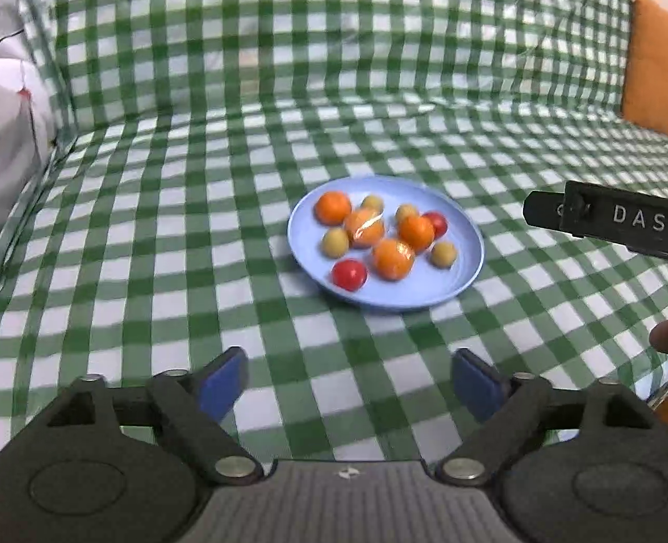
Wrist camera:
(1) How far from the camera would you say the point at <135, 292> is? I need it in centimeters.
Solution: Approximately 33.5cm.
(2) I want to know how far the blue plate seen at <446, 288> is from the camera. I need it in centimeters.
Solution: Approximately 36.2cm.
(3) Length of the straight line joining the point at <542, 492> and the blue plate seen at <446, 288>? I need it in centimeters.
Solution: Approximately 32.3cm.
(4) Give an estimate of the distance between the point at <148, 235> and the point at <164, 358>. I need it in centimeters.
Solution: Approximately 16.6cm.
